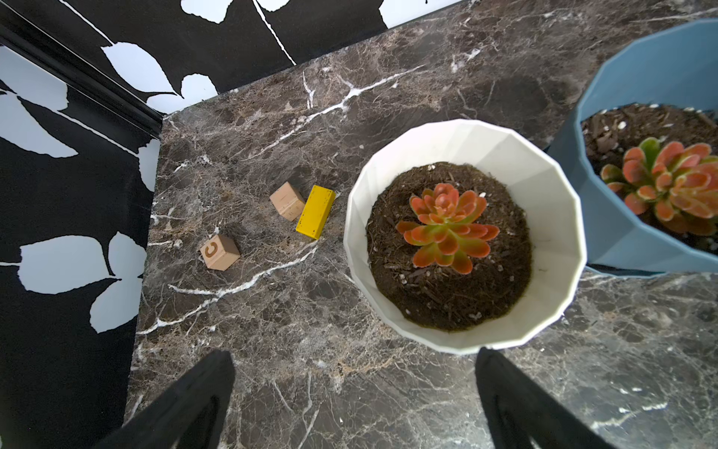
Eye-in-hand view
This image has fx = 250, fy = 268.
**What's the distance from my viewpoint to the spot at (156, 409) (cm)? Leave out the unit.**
6.5

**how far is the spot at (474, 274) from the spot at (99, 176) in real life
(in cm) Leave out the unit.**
53.4

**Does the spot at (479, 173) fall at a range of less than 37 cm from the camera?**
yes

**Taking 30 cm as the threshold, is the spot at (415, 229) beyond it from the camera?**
no

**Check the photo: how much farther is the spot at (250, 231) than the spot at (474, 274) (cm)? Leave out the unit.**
16.1

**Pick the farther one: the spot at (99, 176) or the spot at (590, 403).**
spot at (99, 176)

